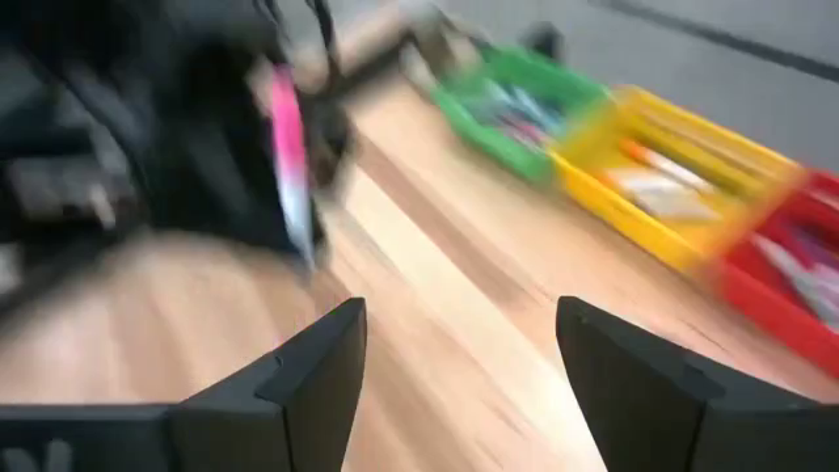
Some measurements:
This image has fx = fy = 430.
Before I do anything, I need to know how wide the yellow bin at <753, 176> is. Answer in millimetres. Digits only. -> 158
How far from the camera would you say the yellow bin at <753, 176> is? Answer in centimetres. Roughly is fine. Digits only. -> 35
